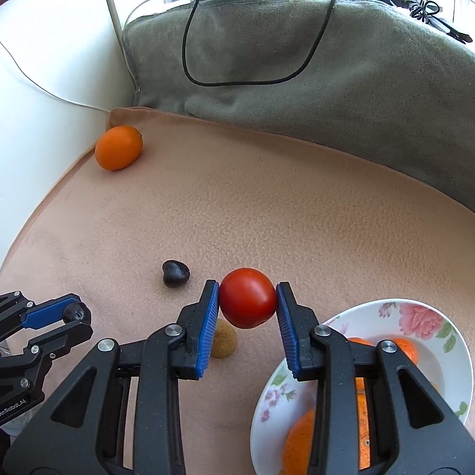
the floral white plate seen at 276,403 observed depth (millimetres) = 111
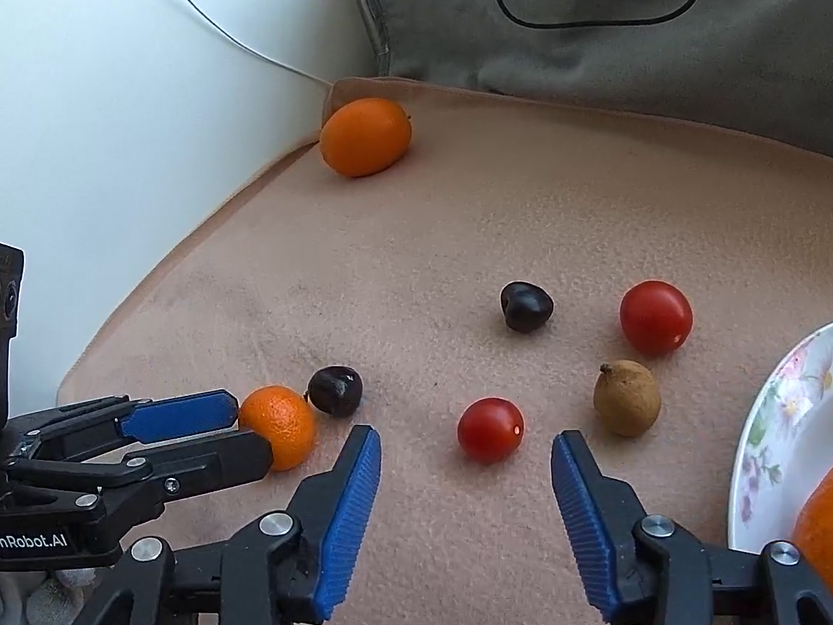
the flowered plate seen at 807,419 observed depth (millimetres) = 131
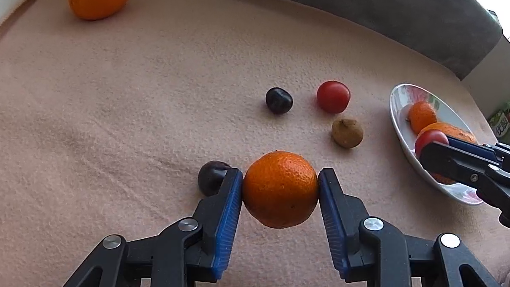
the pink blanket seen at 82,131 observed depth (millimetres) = 139
